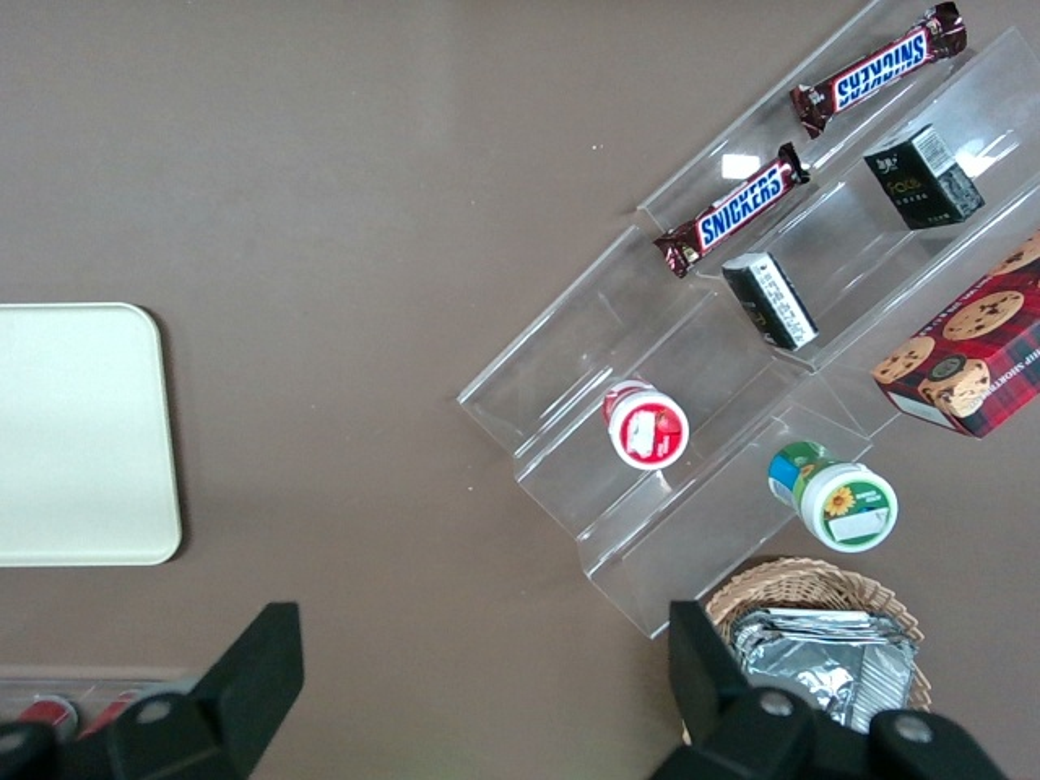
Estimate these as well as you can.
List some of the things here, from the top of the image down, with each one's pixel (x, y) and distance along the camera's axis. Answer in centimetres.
1. chocolate candy bar: [683, 246], 51.0 cm
2. red can: [647, 429], 40.9 cm
3. white tub with green lid: [849, 507], 37.5 cm
4. wicker basket: [782, 582], 62.4 cm

